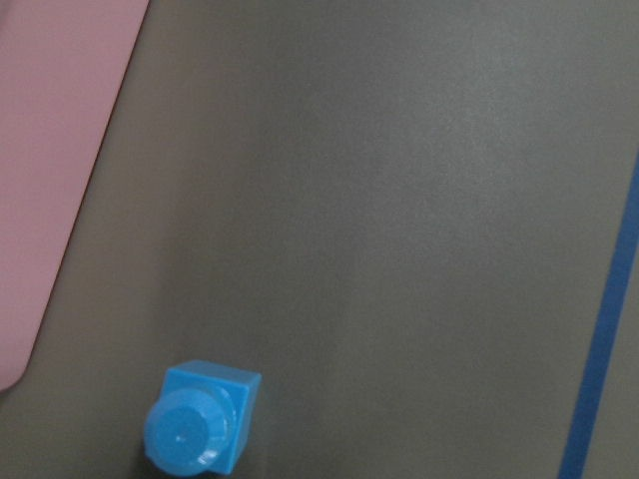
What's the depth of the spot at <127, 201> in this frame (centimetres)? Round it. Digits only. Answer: 22
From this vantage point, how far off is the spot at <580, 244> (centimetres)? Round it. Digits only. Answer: 22
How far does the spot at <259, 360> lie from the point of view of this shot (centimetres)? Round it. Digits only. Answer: 21
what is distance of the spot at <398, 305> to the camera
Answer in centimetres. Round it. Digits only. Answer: 21
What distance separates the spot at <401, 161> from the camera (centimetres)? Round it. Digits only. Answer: 22
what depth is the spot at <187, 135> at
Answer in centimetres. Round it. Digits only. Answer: 22
